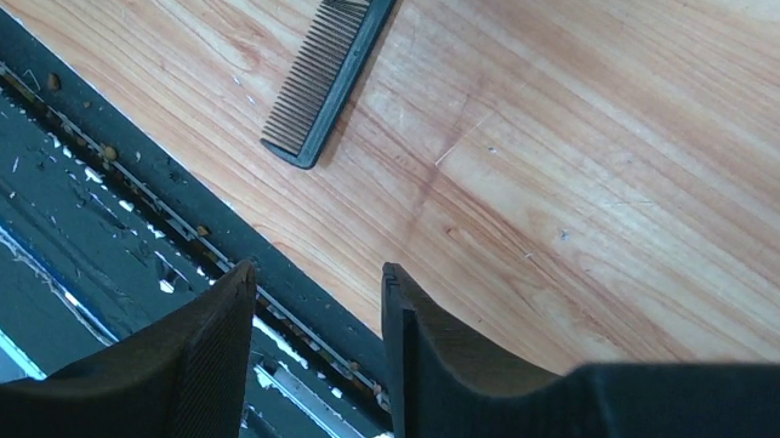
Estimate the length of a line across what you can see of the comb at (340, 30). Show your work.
True size ~ 2.6 cm
Opposite edges: (314, 18), (373, 47)
Size in pixels = sqrt((373 - 314)**2 + (47 - 18)**2) = 66 px
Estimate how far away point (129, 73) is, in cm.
23.1
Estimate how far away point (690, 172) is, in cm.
16.3
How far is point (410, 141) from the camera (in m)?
0.192
